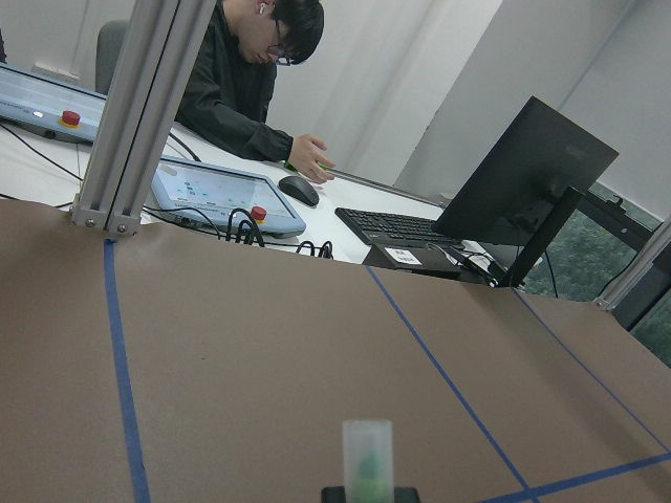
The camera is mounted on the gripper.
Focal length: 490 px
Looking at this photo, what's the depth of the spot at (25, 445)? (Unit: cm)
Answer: Depth: 32 cm.
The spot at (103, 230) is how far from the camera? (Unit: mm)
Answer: That's 539 mm.
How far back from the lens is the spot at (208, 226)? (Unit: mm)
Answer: Around 845 mm.
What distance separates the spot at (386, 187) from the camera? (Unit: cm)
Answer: Roughly 161 cm.
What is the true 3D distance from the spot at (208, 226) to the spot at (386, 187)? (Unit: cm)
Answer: About 88 cm, straight-line.
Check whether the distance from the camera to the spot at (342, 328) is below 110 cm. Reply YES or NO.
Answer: YES
